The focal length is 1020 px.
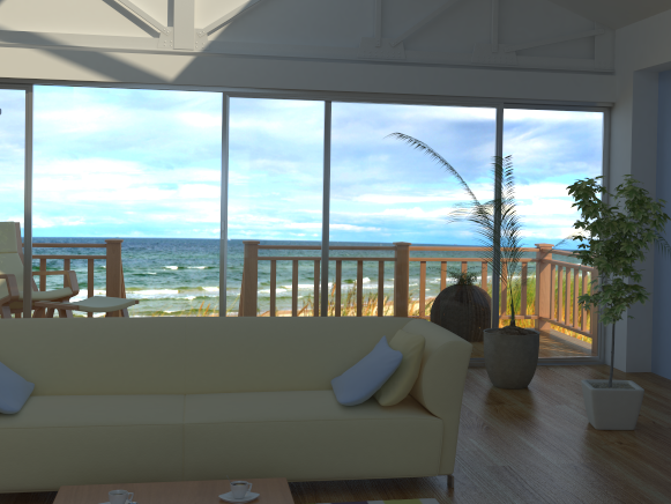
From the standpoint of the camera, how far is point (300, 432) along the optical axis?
14.0 feet

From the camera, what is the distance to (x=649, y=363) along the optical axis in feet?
24.4

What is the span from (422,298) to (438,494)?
3.25 metres

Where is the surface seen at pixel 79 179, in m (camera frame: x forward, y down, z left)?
(13.50, -0.94, 3.30)

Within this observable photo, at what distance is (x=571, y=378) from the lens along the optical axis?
7143 millimetres

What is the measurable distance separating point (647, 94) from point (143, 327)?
13.9 feet

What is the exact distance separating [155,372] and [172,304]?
30.0 ft

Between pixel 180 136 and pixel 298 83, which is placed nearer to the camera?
pixel 298 83

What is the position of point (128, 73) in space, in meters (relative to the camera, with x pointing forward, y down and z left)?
(7.10, -1.22, 1.41)

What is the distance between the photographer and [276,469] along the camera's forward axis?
4272 millimetres

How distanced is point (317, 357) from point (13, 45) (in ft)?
11.7

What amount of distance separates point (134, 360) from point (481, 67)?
385cm

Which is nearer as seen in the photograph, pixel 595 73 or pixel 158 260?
pixel 595 73

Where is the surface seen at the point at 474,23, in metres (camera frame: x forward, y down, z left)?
(7.50, -1.69, -1.03)

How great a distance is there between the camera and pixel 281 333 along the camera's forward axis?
498 centimetres

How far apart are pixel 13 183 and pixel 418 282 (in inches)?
115

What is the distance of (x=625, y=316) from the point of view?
7.41 meters

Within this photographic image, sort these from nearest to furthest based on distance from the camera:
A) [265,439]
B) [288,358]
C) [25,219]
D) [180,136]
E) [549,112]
[265,439], [288,358], [25,219], [549,112], [180,136]

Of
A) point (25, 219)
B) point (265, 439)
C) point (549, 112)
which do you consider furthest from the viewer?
point (549, 112)

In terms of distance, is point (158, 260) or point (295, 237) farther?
point (158, 260)

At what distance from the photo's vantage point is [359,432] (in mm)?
4312

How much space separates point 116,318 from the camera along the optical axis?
498 cm

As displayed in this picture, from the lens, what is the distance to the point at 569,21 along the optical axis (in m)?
7.60
